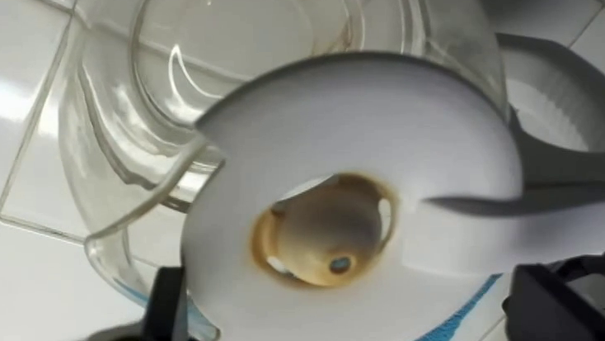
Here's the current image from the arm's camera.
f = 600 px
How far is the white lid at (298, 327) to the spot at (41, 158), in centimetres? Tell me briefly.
I get 16.8 centimetres.
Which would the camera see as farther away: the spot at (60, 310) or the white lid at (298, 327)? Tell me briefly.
The more distant is the spot at (60, 310).
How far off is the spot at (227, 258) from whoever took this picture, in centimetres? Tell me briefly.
15.9 centimetres or so.
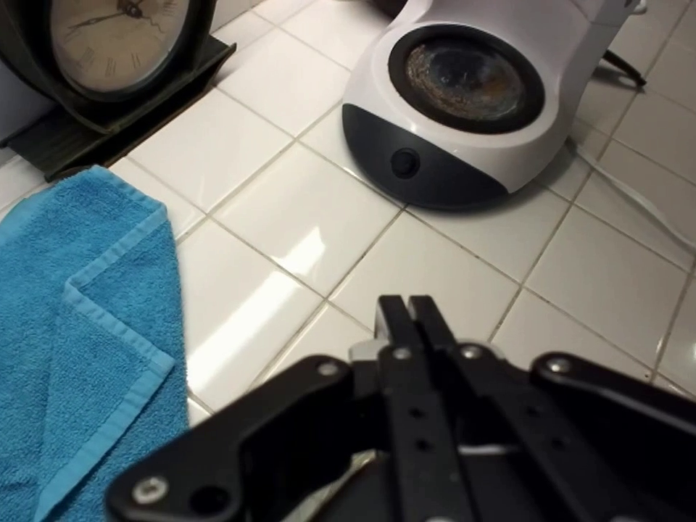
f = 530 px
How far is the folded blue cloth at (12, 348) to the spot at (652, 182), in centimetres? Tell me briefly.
I get 55.6 centimetres.
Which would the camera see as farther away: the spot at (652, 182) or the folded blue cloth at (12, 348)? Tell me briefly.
The more distant is the spot at (652, 182).
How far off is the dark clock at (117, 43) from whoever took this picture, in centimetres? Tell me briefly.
36.7 centimetres or so.
